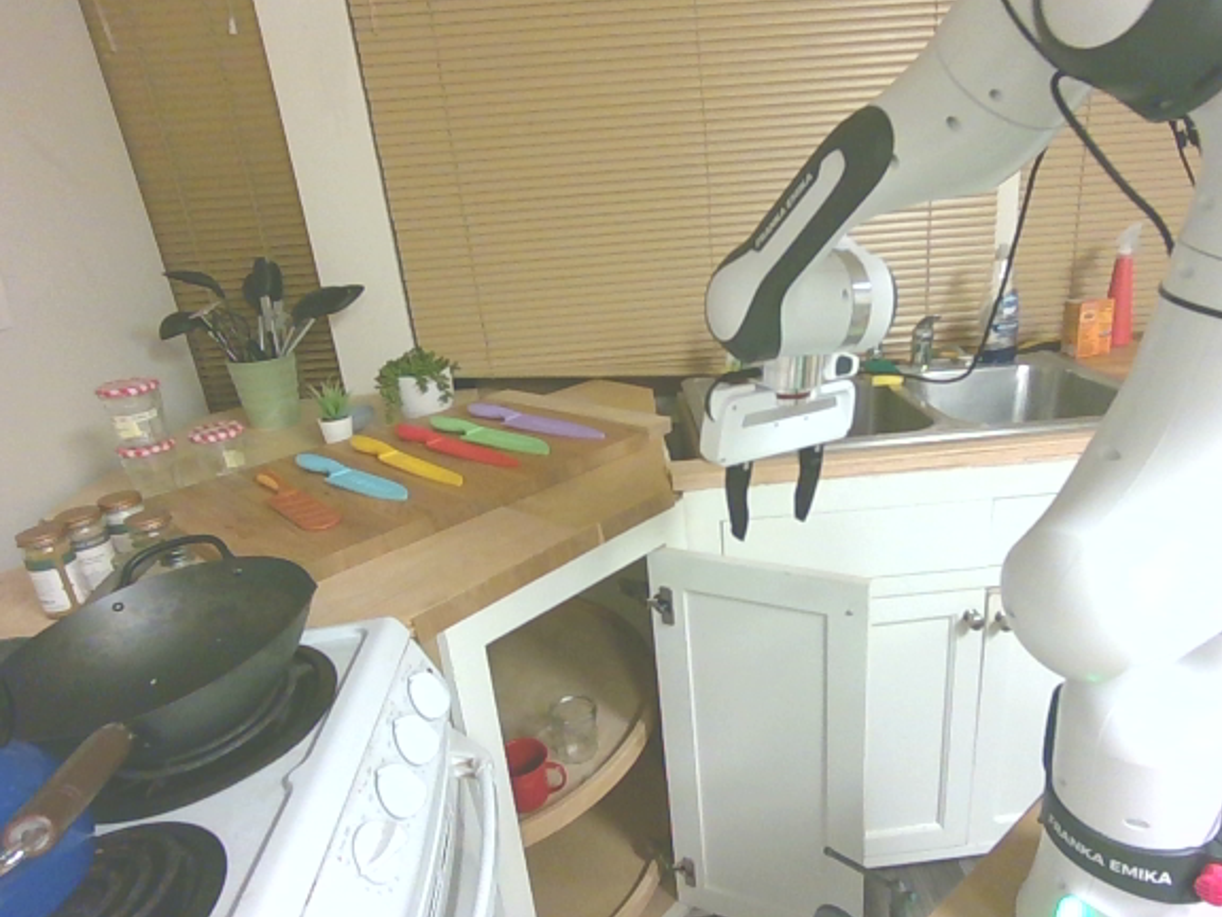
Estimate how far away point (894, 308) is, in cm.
76.9
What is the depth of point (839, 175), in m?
0.615
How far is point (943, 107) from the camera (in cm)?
56.3
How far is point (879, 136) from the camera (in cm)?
58.9
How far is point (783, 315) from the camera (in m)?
0.721
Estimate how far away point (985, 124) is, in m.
0.554
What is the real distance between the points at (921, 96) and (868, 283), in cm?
20.0
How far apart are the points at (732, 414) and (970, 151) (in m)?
0.357
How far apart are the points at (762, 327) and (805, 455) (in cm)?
27.3
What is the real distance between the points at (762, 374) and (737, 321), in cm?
15.0
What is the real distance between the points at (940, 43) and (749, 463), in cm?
45.4
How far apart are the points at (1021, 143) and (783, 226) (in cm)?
18.3
